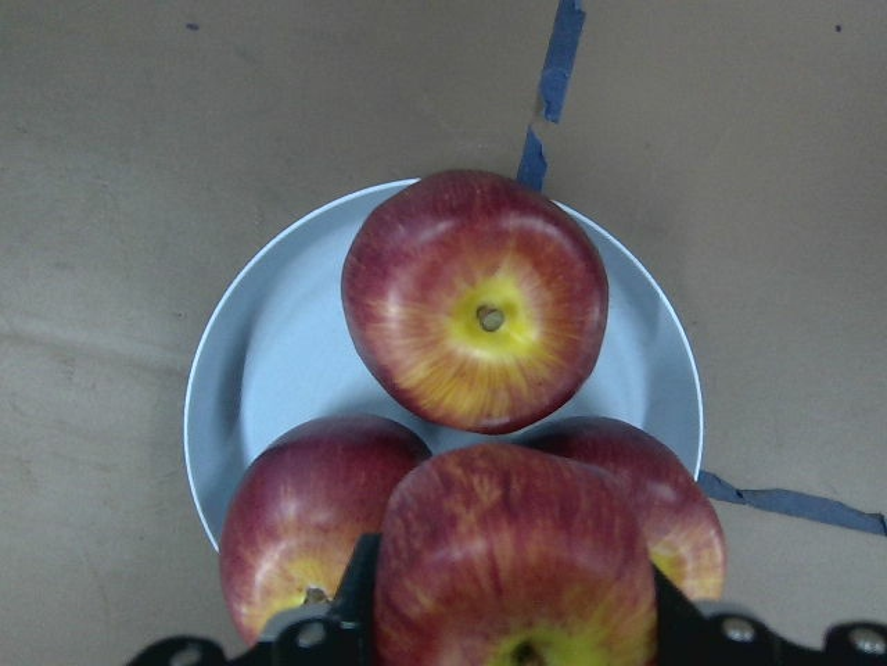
[request] closest to cam between the plate and the apple @ (x=476, y=283)?
[reply] The apple.
[request] how wide would u say the apple @ (x=476, y=283) is
[centimeters]
[reply] Approximately 7.0 cm.
